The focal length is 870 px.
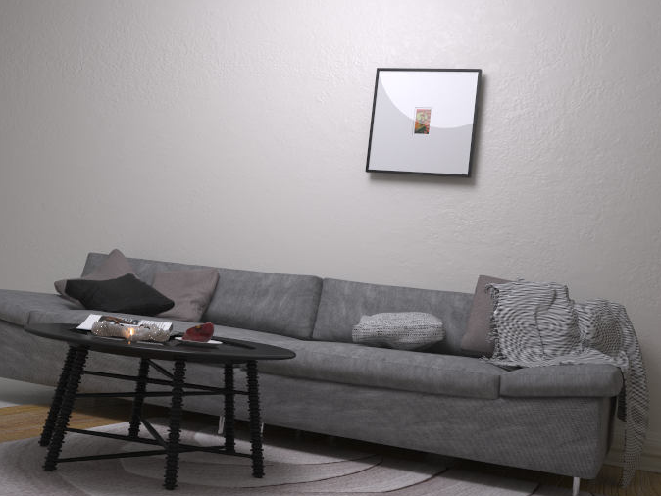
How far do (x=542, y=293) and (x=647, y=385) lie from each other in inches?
30.0

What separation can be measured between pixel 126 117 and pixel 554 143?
2603mm

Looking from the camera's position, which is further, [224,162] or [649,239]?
[224,162]

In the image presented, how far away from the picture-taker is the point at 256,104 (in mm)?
5050

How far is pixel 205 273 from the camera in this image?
4588 mm

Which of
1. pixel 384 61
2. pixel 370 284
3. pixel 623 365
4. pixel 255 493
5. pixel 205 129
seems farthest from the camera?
pixel 205 129

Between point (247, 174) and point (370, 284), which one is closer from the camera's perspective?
point (370, 284)

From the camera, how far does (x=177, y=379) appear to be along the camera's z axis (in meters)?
2.74

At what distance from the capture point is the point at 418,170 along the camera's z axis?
459 centimetres

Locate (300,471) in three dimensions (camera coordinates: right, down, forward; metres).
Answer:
(-0.11, 0.81, 3.16)

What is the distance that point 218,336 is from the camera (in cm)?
375

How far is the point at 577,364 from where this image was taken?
11.6 feet

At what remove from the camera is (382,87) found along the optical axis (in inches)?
185

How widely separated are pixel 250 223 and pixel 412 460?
1.84m

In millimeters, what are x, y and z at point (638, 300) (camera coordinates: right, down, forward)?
(1491, 253, 4201)

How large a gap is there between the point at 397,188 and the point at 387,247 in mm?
323

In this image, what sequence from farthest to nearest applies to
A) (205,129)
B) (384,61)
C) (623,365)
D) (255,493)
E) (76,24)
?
(76,24) > (205,129) > (384,61) > (623,365) > (255,493)

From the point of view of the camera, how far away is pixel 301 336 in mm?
4413

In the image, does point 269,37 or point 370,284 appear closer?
point 370,284

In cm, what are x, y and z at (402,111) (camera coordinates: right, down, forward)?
(39, -73, 465)

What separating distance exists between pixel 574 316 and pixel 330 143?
5.68ft

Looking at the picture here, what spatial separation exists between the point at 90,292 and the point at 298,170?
1.35 m

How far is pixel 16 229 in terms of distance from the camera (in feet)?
18.3
